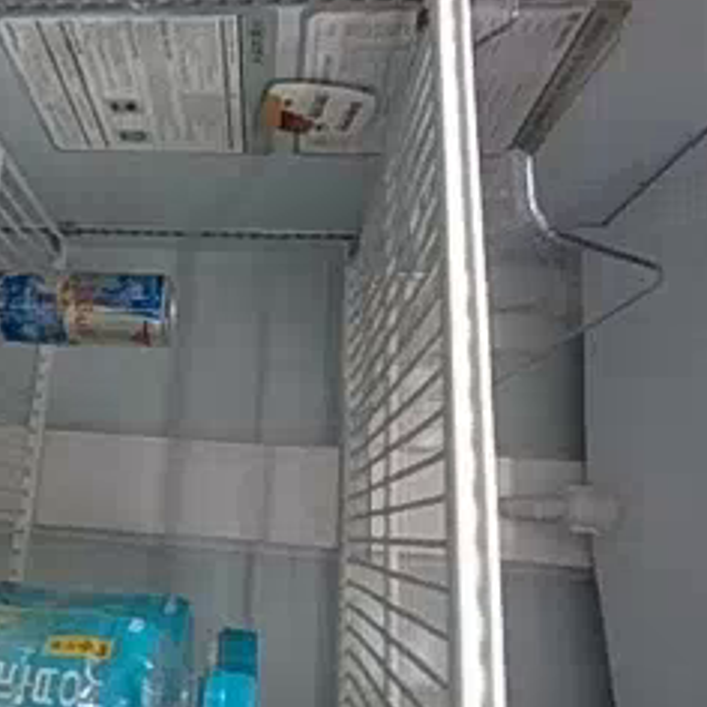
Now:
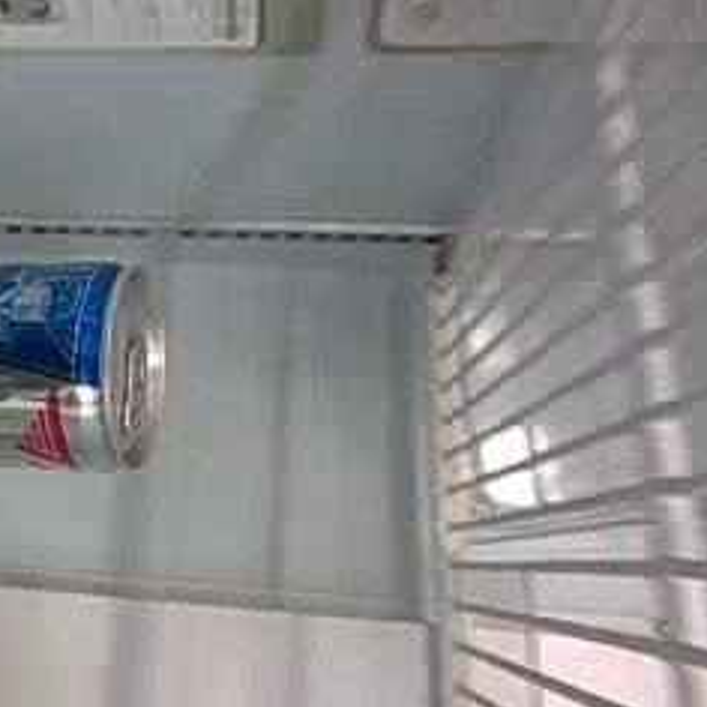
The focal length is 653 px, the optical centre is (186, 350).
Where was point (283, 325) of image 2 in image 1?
[264, 288]
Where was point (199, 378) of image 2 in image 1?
[214, 319]
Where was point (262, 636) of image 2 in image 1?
[249, 456]
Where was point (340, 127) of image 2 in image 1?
[287, 184]
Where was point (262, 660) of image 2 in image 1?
[249, 468]
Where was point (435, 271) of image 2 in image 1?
[349, 255]
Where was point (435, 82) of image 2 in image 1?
[329, 166]
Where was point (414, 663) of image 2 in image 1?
[330, 467]
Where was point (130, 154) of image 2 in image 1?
[177, 195]
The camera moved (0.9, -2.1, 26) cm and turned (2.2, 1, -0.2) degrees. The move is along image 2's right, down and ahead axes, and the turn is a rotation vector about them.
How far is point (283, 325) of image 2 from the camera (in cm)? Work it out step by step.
In image 1: (264, 288)
Lens distortion: small
Corrected for the turn = (264, 288) rotated by (-2.2, -1, 0.2) degrees = (252, 314)
Parallax in x = 252 − 283 = -31 px
Pixels from centre = 252 − 186 = 66 px
Depth = (focal length × move right − pixels from centre × move ahead) ÷ parallax = (653 × 0.9 − 66 × 26) ÷ (-31) = (587.7 − 1716) ÷ (-31) = -1128.3 ÷ (-31) = 36.4 cm
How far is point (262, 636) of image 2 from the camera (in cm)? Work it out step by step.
In image 1: (249, 456)
Lens distortion: small
Corrected for the turn = (249, 456) rotated by (-2.2, -1, 0.2) degrees = (237, 482)
Parallax in y = 482 − 636 = -154 px
Pixels from centre = 482 − 350 = 132 px
Depth = (focal length × move down − pixels from centre × move ahead) ÷ parallax = (653 × (-2.1) − 132 × 26) ÷ (-154) = (-1371.3 − 3432) ÷ (-154) = -4803.3 ÷ (-154) = 31.2 cm
